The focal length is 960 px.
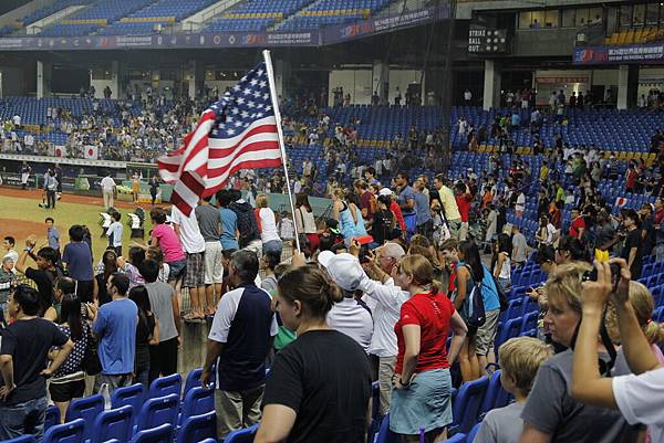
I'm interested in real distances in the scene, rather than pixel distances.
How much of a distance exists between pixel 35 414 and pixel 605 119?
28064 mm

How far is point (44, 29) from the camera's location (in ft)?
157

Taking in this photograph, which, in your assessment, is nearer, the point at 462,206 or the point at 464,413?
the point at 464,413

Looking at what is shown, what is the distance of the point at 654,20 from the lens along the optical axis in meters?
32.2

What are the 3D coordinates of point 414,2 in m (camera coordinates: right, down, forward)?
(1.72, -4.58, 20.06)

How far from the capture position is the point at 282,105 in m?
27.5

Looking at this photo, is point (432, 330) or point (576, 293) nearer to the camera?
point (576, 293)

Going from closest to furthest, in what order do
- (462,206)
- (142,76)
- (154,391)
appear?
(154,391) → (462,206) → (142,76)

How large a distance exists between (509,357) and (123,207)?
28.4 meters

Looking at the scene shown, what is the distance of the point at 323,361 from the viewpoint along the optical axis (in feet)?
12.2

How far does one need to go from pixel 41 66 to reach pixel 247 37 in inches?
584

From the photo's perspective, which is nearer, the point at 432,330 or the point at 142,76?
the point at 432,330

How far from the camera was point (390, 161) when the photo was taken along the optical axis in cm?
2019

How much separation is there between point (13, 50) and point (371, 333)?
45210 mm

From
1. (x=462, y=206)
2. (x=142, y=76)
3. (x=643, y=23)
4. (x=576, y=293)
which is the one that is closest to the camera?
(x=576, y=293)

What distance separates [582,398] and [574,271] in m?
0.66

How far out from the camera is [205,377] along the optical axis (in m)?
5.98

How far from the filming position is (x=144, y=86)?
1786 inches

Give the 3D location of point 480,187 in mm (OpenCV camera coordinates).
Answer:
(4101, -945, 26469)

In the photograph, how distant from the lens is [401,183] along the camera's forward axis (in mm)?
14438

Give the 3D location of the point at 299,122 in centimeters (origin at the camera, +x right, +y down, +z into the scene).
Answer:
(-88, -268, 2586)

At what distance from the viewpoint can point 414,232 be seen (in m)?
14.6

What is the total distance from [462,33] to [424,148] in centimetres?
1916
